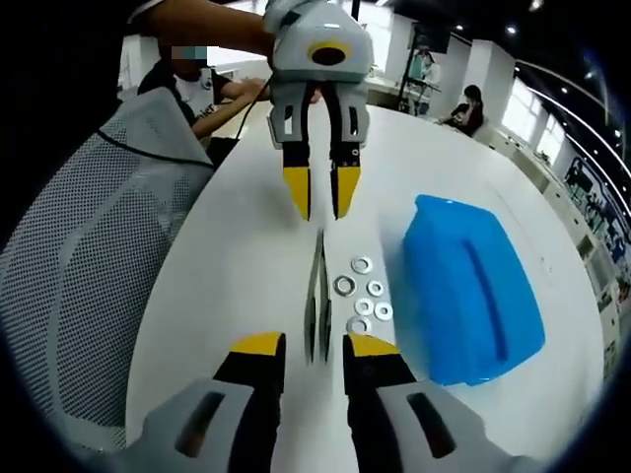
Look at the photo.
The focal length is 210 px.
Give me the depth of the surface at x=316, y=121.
432 millimetres or so.
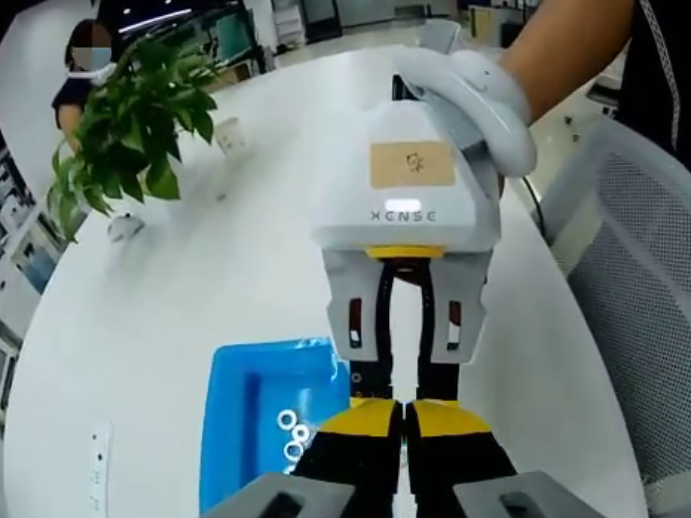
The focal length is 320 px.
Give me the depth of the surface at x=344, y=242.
102 millimetres or so.
